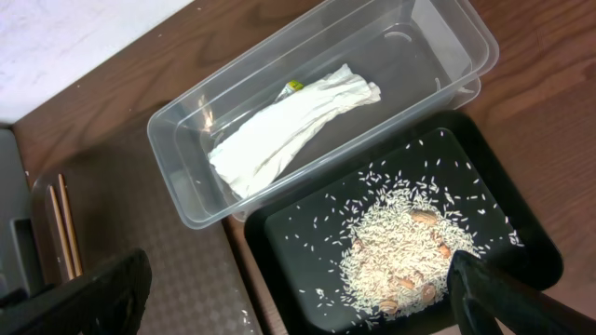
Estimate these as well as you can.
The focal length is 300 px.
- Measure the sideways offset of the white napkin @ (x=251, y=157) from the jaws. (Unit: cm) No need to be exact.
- 5 cm left or so.
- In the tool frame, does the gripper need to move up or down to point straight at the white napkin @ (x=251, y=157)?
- In the tool frame, the vertical direction toward the white napkin @ (x=251, y=157) is down.
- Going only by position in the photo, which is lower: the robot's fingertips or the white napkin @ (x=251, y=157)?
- In the photo, the robot's fingertips appear lower than the white napkin @ (x=251, y=157).
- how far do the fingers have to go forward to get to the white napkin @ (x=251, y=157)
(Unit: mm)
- It's 250 mm.
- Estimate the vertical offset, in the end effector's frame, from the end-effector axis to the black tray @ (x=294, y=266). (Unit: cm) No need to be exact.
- In the gripper frame, the vertical correction needed to align with the black tray @ (x=294, y=266) is 19 cm down.
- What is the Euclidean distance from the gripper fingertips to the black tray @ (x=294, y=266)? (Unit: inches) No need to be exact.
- The fingertips are 11 in from the black tray @ (x=294, y=266).
